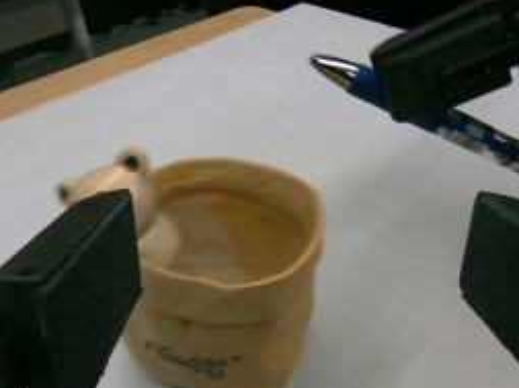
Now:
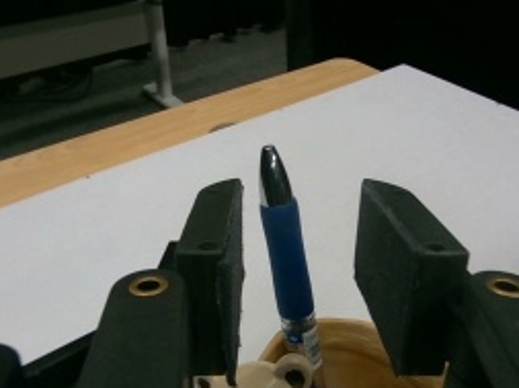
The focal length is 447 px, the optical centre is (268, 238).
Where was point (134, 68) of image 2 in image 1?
[57, 61]
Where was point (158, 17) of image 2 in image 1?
[74, 1]
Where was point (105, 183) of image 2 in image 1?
[11, 128]
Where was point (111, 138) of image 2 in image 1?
[18, 95]
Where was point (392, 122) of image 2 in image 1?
[290, 50]
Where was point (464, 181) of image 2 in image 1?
hidden
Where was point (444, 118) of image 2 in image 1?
[338, 42]
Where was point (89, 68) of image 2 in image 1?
[9, 65]
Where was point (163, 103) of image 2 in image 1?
hidden
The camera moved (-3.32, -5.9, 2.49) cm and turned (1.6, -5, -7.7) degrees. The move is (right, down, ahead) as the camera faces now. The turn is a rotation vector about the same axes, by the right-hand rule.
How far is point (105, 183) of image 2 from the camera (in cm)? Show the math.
Match in image 1: (11, 128)
Lens distortion: small
With the camera's turn undone = (11, 128) rotated by (-1.6, 5, 7.7) degrees = (77, 116)
Shift in y = 116 − 183 = -67 px
Pixels from centre = 116 − 238 = -122 px
Depth = (focal length × move down − pixels from centre × move ahead) / shift = (447 × (-5.9) − (-122) × 2.49) / (-67) = (-2637.3 − (-303.78)) / (-67) = -2333.52 / (-67) = 34.8 cm
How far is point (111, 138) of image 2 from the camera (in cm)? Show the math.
Match in image 1: (18, 95)
Lens distortion: small
With the camera's turn undone = (18, 95) rotated by (-1.6, 5, 7.7) degrees = (88, 86)
Shift in y = 86 − 138 = -52 px
Pixels from centre = 86 − 238 = -152 px
Depth = (focal length × move down − pixels from centre × move ahead) / shift = (447 × (-5.9) − (-152) × 2.49) / (-52) = (-2637.3 − (-378.48)) / (-52) = -2258.82 / (-52) = 43.4 cm
